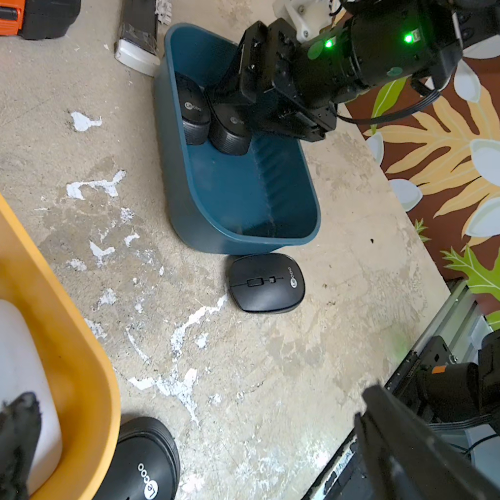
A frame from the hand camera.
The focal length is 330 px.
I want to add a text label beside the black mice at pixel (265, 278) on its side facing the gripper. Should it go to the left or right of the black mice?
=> left
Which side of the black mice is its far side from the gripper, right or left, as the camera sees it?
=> right
